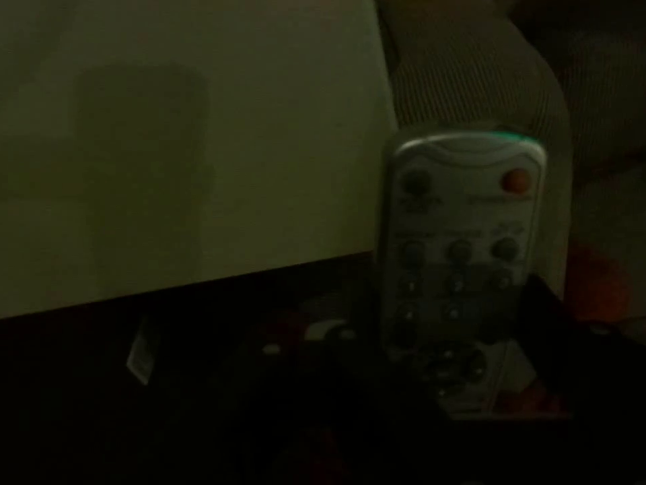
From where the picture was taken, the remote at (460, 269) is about 0.148 meters away.
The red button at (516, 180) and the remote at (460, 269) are 0.031 meters apart.
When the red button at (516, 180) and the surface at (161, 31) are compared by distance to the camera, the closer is the red button at (516, 180).
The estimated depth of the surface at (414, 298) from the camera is 0.151 meters.
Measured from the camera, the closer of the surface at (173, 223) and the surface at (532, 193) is the surface at (532, 193).
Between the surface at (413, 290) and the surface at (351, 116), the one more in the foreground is the surface at (413, 290).
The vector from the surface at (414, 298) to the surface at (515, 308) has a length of 0.033 meters.
